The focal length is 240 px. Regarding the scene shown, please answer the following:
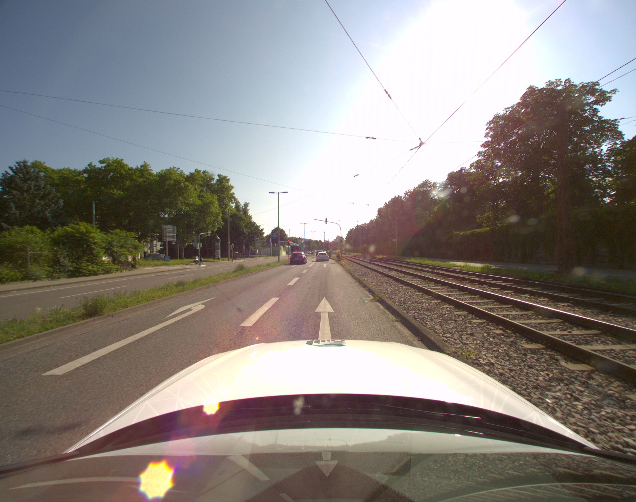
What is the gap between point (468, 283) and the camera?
1042cm

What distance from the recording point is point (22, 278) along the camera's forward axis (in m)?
13.9

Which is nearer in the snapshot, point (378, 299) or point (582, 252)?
point (378, 299)

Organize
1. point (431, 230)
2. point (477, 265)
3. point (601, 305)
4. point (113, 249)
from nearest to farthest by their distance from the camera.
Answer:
point (601, 305) < point (477, 265) < point (113, 249) < point (431, 230)

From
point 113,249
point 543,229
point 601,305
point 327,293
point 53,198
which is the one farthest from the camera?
point 53,198

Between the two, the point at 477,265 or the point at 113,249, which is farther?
the point at 113,249

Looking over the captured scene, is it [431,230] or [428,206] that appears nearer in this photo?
[431,230]

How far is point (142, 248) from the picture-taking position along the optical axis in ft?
86.8

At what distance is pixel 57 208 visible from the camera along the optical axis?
3383cm

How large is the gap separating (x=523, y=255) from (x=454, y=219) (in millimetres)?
17466

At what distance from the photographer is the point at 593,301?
6663 millimetres

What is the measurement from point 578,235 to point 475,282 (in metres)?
8.73

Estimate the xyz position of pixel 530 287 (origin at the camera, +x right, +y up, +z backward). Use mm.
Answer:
(7989, -1443, -9149)

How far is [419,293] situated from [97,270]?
22989 millimetres

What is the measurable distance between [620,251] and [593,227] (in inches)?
62.2

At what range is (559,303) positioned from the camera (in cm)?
650

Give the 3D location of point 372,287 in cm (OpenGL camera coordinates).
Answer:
(196, -149, -935)

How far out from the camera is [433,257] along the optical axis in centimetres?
3150

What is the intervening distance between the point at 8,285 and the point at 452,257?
34924mm

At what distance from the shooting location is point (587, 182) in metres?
18.4

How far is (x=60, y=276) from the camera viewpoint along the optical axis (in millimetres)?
15633

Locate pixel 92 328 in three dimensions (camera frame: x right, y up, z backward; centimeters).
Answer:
(-486, -164, -504)

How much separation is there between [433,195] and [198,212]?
4647 cm
